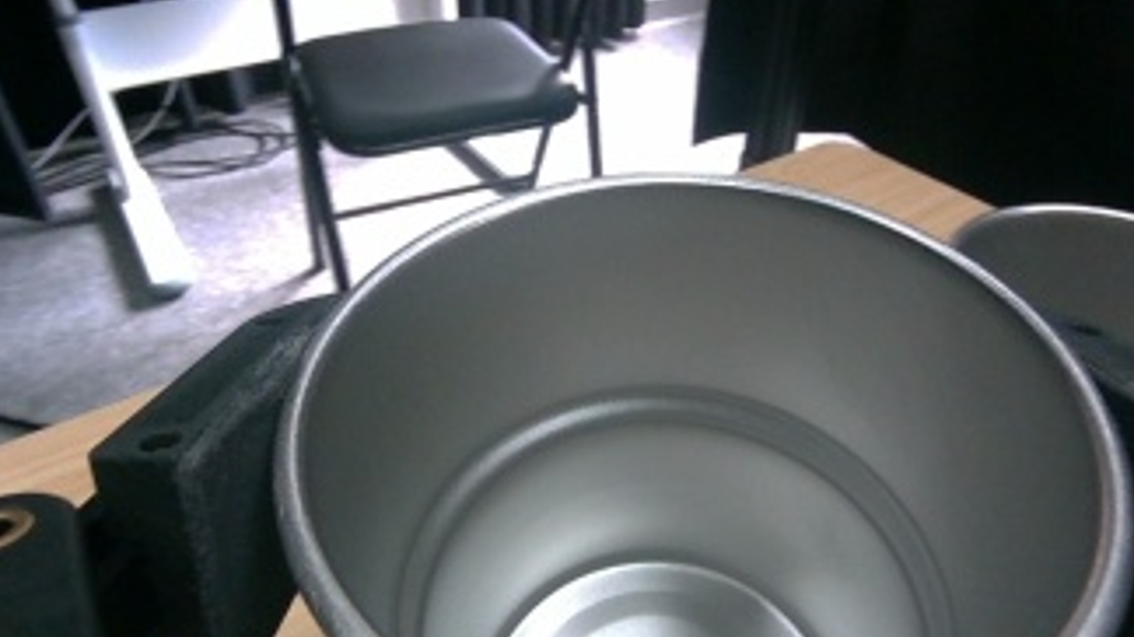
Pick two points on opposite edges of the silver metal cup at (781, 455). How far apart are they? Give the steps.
True size ≈ 7.6 cm
Edge pixels: (278, 455), (1125, 455)
Apparent size = 1125 - 278 = 847 px
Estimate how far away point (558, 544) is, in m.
0.109
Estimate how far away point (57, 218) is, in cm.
153.2
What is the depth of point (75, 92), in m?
1.578
